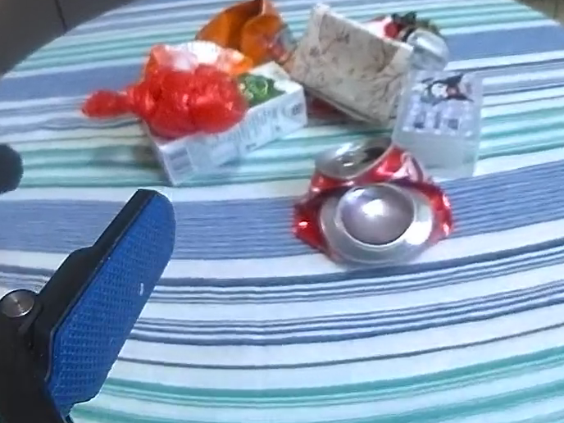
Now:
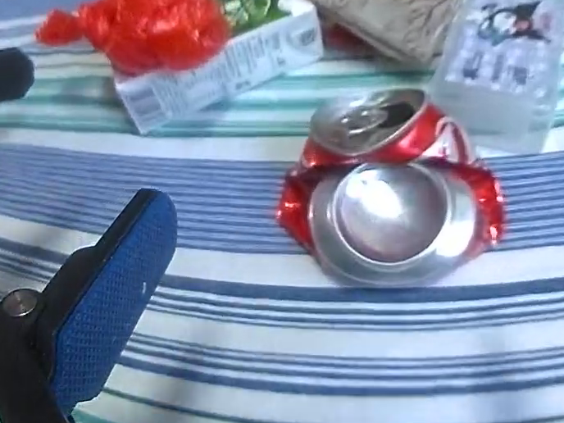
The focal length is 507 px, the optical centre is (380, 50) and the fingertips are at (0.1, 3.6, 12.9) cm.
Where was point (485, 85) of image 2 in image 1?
[430, 132]
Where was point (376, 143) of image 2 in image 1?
[363, 169]
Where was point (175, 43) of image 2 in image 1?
[213, 112]
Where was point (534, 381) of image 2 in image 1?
[489, 316]
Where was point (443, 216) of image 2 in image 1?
[411, 217]
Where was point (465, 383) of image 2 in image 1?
[438, 321]
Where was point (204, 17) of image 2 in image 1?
[232, 94]
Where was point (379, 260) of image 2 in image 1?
[372, 243]
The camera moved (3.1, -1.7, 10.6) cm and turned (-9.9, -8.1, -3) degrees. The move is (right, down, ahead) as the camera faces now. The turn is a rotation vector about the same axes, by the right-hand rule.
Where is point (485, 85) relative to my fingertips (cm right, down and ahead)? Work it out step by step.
In image 1: (430, 132)
Lens distortion: small
Without the rotation = (430, 132) rotated by (9.9, 8.1, 3) degrees = (501, 49)
Disparity in y = 49 - 85 = -36 px
Pixels from centre = 49 - 50 = -1 px
Depth = (focal length * move down - pixels from centre * move ahead) / disparity = (507 * (-1.7) - (-1) * 10.6) / (-36) = (-861.9 - (-10.6)) / (-36) = -851.3 / (-36) = 23.6 cm
Right of the camera = (x - centre x) * depth / focal length = (485 - 380) * 23.6 / 507 = 4.9 cm
Down from the camera = (y - centre y) * depth / focal length = (85 - 50) * 23.6 / 507 = 1.6 cm
Offset = (right, down, depth) - fingertips = (4.9, 1.6, 23.6) - (0.1, 3.6, 12.9) = (4.8, -2.0, 10.7) cm
Between the fingers? no
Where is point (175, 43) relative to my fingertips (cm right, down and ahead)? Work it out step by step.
In image 1: (213, 112)
Lens distortion: noticeable, but triangulation still works here
Without the rotation = (213, 112) rotated by (9.9, 8.1, 3) degrees = (289, 17)
Disparity in x = 289 - 175 = 114 px
Pixels from centre = 289 - 380 = -91 px
Depth = (focal length * move right - pixels from centre * move ahead) / disparity = (507 * 3.1 - (-91) * 10.6) / 114 = (1571.7 - (-964.6)) / 114 = 2536.3 / 114 = 22.2 cm
Right of the camera: about -9.6 cm
Down from the camera: about -0.4 cm
Offset = (right, down, depth) - fingertips = (-9.6, -0.4, 22.2) - (0.1, 3.6, 12.9) = (-9.7, -4.0, 9.3) cm
Between the fingers? no
